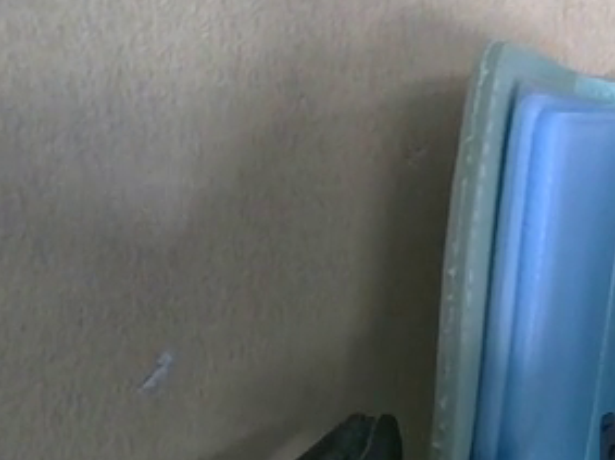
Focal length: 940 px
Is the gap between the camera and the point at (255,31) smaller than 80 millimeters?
no
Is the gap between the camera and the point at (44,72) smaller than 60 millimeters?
no
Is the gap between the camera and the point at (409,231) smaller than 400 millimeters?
yes
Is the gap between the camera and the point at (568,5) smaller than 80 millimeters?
no
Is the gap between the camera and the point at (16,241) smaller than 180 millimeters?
yes
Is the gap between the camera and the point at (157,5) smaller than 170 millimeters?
yes
